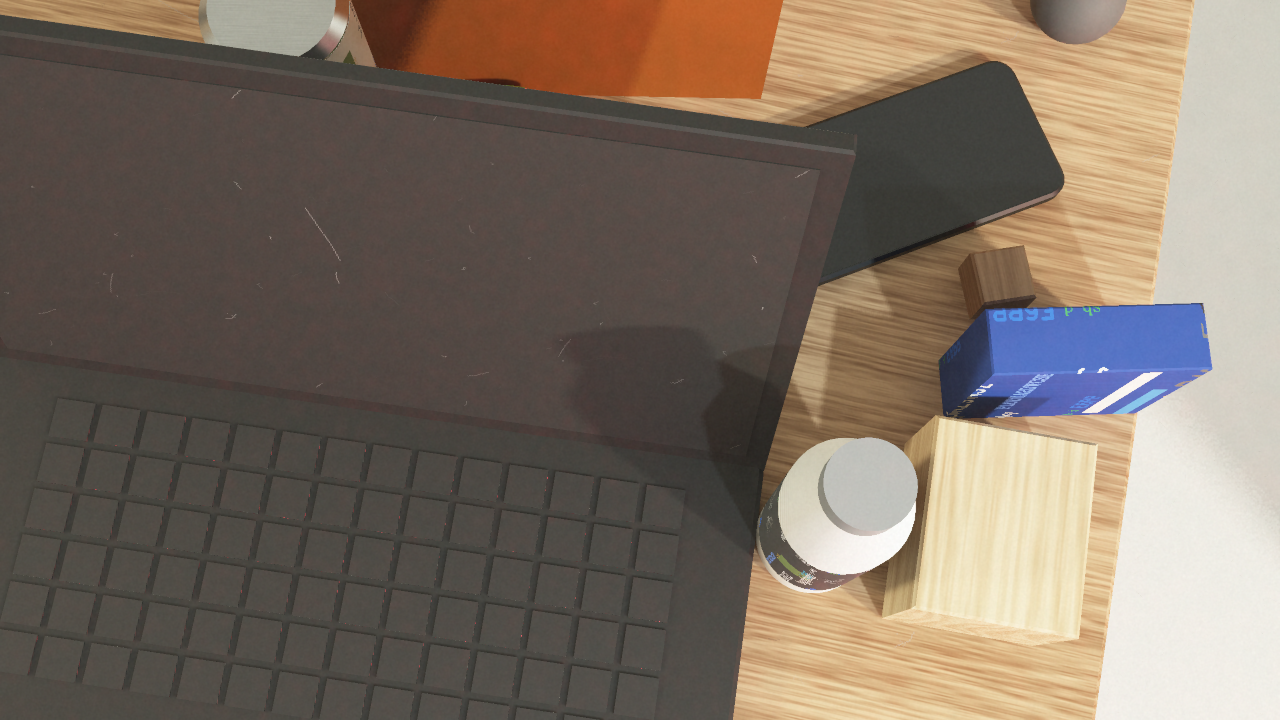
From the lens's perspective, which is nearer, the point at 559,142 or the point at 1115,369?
the point at 559,142

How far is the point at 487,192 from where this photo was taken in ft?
1.41

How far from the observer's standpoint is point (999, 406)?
0.56 m

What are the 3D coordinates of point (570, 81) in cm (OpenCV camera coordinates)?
(-3.1, -12.3, 60.0)

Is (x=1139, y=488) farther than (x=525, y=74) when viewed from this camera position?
Yes

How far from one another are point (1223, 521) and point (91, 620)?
3.685 feet

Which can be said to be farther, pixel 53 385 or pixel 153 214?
pixel 53 385

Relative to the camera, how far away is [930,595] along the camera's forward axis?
1.638 feet

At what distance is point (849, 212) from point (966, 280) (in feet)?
0.19

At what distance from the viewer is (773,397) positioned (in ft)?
1.68

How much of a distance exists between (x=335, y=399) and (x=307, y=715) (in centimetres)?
12.6

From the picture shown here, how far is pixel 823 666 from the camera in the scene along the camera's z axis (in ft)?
1.81

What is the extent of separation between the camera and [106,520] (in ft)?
1.81

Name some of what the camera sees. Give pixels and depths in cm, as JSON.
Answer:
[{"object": "bottle", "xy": [837, 514], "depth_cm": 42.8}, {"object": "box", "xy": [1073, 360], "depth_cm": 50.3}]

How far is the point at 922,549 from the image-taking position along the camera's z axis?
0.50 m

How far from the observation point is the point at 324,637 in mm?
540

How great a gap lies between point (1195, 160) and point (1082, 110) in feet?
2.97

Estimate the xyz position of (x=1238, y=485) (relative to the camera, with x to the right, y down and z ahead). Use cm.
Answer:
(59.3, 12.4, 134.4)
